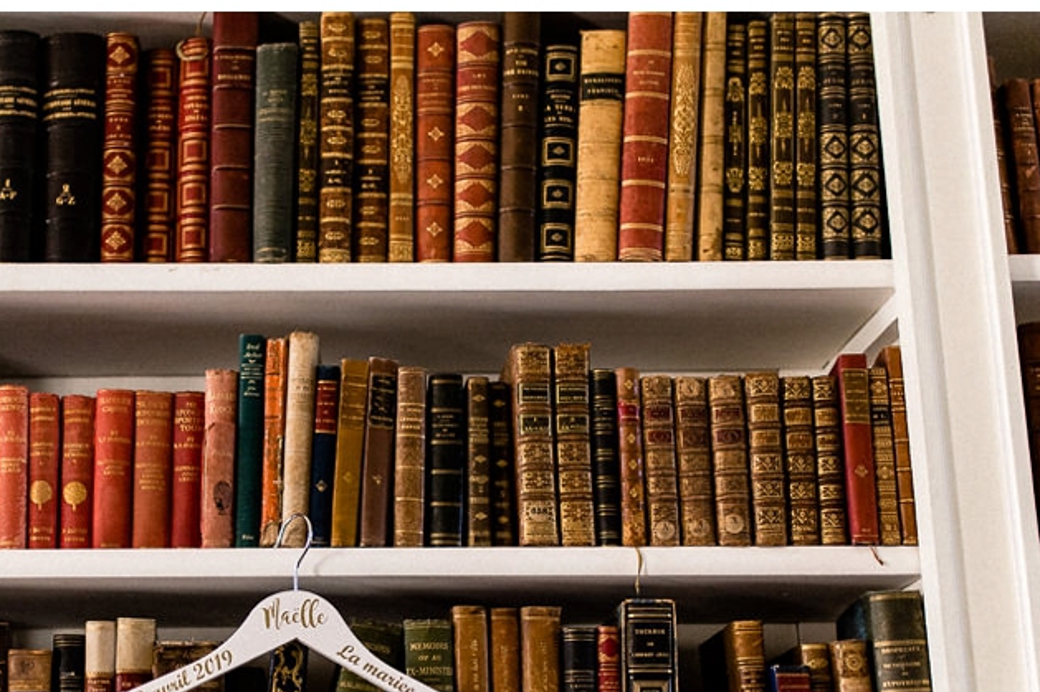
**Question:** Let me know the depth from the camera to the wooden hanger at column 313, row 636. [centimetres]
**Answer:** 193.1 cm

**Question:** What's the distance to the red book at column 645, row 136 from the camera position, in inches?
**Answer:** 79.9 in

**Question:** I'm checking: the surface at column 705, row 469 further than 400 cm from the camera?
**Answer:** no

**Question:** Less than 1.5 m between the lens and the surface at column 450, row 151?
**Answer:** no

